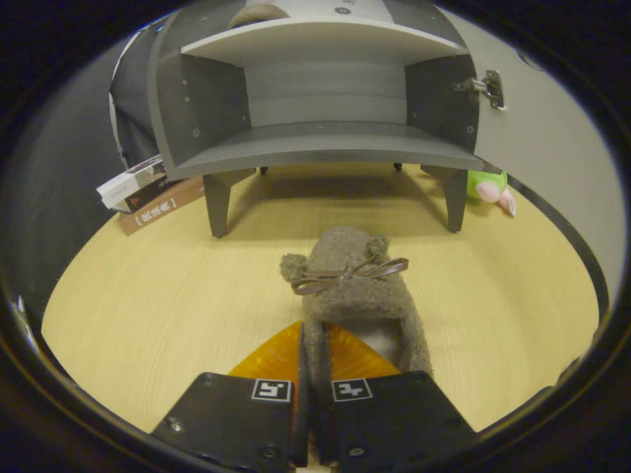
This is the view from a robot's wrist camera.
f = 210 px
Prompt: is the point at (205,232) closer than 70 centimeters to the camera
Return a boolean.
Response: True

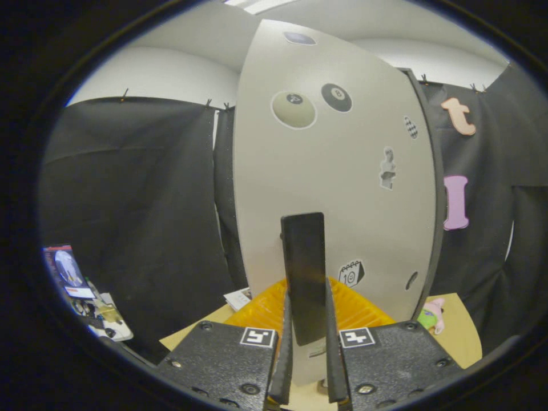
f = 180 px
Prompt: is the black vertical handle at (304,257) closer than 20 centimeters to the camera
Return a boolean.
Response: True

